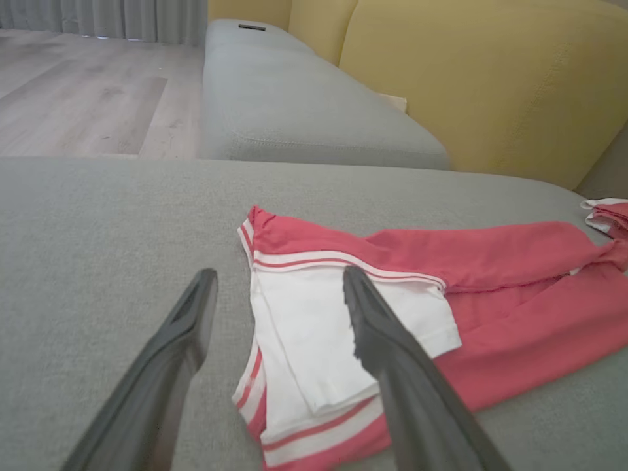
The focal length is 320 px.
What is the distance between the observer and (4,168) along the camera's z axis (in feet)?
1.06

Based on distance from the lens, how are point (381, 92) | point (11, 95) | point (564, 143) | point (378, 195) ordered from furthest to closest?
point (11, 95), point (381, 92), point (564, 143), point (378, 195)

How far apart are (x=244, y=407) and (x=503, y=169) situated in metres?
0.79

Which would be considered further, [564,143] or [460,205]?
[564,143]

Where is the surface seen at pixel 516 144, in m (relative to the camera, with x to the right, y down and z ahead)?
(0.432, -0.195, 0.732)

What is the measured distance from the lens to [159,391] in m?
0.06

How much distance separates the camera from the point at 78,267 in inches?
8.90

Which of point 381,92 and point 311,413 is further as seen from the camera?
point 381,92

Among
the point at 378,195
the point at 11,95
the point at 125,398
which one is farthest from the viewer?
the point at 11,95

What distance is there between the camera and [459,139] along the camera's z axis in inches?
32.89

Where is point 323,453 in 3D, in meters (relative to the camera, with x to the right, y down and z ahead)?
(0.005, 0.115, 0.164)

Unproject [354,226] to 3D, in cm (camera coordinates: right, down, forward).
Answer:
(4.1, -1.0, 34.2)

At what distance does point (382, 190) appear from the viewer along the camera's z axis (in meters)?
0.43

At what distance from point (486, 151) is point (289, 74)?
587 millimetres

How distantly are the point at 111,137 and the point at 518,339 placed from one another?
1472 mm

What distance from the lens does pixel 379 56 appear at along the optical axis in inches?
48.25

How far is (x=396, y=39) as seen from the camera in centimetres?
112.9

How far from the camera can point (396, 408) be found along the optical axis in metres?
0.07

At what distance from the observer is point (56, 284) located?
210 mm

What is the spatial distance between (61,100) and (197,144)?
0.81m

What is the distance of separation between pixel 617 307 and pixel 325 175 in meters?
0.34

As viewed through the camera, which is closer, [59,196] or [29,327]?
[29,327]

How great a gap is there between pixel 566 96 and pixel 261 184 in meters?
0.66
